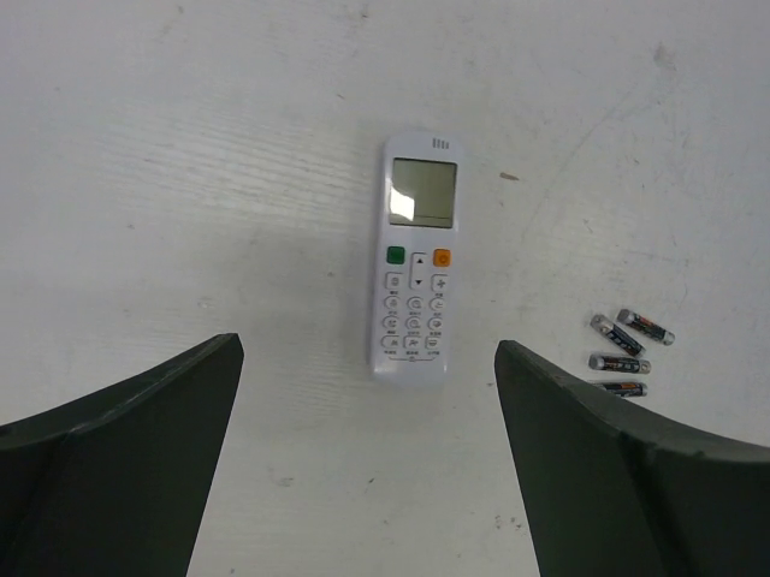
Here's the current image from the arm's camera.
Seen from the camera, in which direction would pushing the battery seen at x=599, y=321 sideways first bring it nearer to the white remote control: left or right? left
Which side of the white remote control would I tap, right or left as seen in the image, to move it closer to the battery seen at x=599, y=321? left
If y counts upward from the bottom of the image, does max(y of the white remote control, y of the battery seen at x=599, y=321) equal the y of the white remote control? yes
